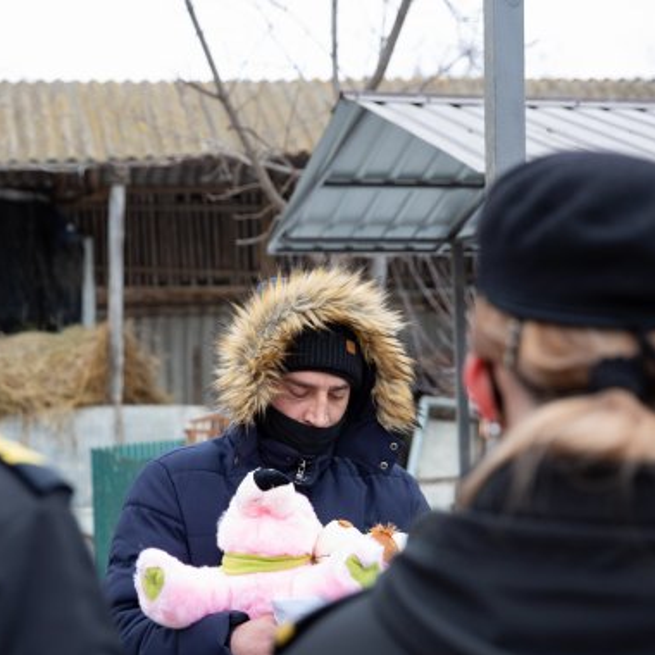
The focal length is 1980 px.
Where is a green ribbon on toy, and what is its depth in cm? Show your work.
Location: (259, 562)
Edge pixels: (221, 564), (311, 561)
Apparent size = √((311 - 221)² + (564 - 561)²) = 90 px
Real size ≈ 18.0 cm
Depth = focal length · real size / apparent size = 1980 · 18.0 / 90 = 396.0 cm
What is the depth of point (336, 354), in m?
4.355
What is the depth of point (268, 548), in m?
3.948
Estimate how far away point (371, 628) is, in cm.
262.0
